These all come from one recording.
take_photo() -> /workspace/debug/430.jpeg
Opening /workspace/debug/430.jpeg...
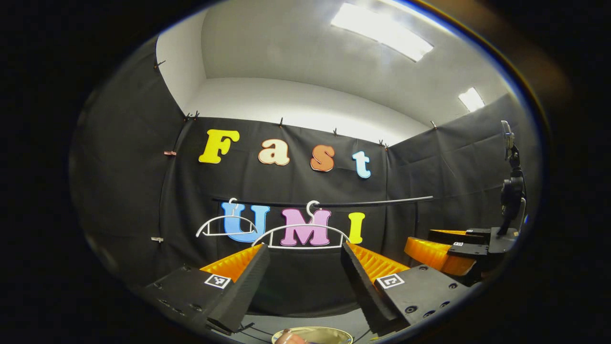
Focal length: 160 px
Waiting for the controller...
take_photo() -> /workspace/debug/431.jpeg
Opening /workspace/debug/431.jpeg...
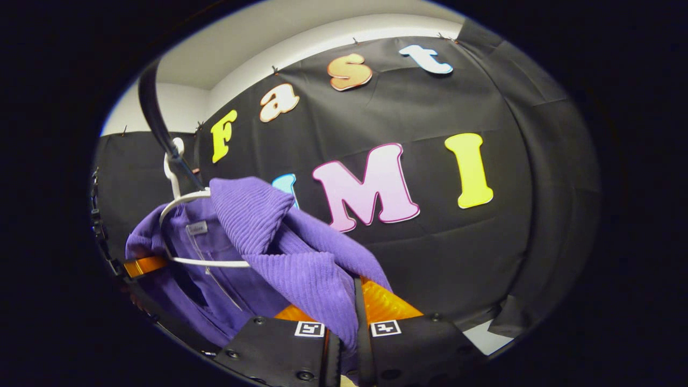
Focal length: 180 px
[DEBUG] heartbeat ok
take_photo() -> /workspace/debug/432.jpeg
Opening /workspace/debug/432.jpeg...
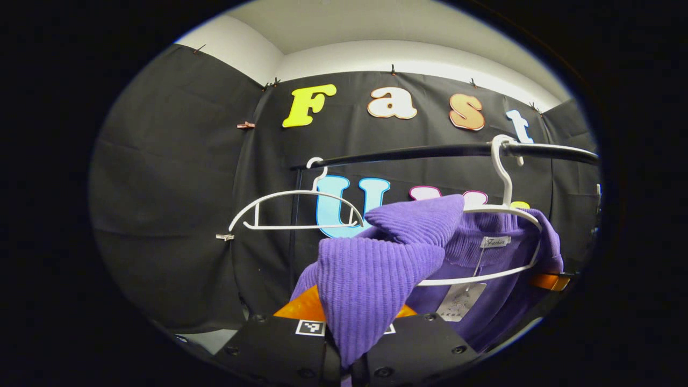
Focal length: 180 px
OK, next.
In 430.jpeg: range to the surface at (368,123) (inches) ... 77.7
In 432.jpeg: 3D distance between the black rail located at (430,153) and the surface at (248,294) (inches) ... 47.9
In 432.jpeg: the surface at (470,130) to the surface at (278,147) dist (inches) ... 38.7
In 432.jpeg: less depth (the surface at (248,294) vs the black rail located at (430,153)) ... black rail located at (430,153)
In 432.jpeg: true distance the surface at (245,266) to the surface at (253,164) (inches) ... 27.6
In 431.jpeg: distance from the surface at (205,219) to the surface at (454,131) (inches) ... 27.3
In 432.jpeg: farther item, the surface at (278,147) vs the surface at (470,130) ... surface at (278,147)
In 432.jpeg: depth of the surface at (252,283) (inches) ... 31.8
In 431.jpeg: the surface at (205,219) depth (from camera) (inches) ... 5.7
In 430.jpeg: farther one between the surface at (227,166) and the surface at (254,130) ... surface at (254,130)
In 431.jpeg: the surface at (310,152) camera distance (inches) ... 24.9
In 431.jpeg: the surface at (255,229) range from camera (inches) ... 4.1
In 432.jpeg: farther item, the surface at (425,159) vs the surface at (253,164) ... surface at (253,164)
